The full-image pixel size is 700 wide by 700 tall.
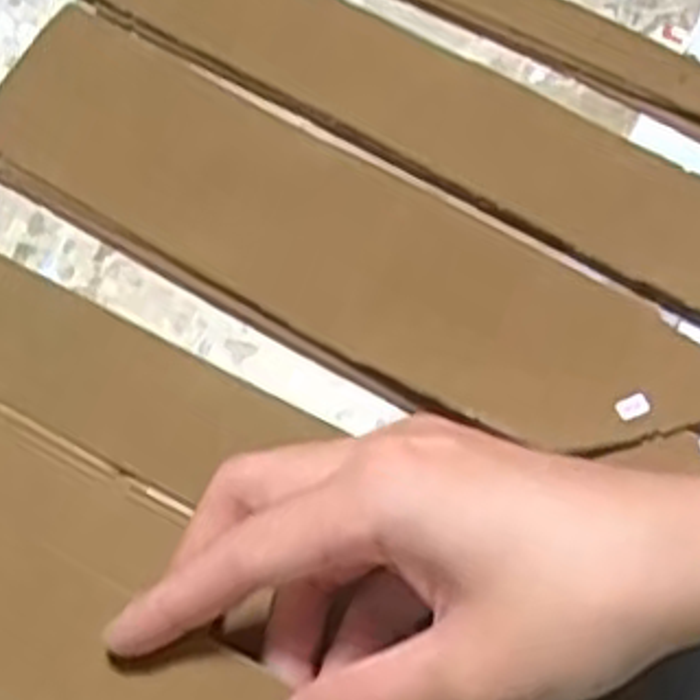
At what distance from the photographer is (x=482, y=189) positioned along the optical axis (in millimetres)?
369

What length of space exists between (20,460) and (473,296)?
0.429ft

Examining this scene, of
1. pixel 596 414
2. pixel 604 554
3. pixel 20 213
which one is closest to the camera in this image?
pixel 604 554

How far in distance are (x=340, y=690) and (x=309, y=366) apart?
0.10 metres

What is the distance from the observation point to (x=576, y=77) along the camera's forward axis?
1.273ft

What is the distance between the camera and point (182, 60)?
0.39 metres

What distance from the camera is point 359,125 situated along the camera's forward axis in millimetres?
379

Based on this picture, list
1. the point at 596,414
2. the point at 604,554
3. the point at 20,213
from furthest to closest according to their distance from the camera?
1. the point at 20,213
2. the point at 596,414
3. the point at 604,554

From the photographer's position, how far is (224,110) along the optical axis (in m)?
0.38

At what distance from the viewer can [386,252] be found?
1.165ft

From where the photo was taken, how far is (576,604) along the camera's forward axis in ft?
0.86

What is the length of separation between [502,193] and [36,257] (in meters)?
0.14

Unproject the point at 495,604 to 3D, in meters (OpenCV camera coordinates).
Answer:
(0.030, 0.053, 0.264)

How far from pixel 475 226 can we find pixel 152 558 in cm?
12.8

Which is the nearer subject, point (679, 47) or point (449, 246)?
point (449, 246)

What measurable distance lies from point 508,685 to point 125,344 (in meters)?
0.15

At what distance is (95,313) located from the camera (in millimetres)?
367

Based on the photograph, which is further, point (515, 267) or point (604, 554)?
point (515, 267)

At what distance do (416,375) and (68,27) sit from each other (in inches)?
6.25

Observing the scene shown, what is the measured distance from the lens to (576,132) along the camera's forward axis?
1.228ft

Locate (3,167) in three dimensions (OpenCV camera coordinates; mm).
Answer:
(-102, -54, 381)

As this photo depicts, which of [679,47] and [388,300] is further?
[679,47]

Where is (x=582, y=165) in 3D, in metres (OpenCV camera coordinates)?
(0.067, -0.053, 0.370)
